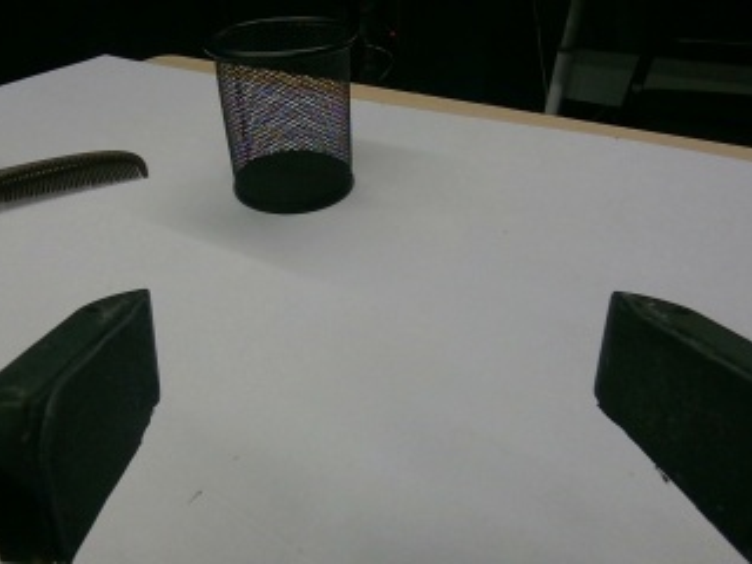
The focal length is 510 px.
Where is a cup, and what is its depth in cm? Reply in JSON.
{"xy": [280, 57], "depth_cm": 26.4}
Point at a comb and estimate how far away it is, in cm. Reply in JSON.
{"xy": [95, 170], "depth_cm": 37.2}
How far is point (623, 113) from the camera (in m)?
0.945
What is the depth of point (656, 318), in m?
0.081
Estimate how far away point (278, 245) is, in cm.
29.9
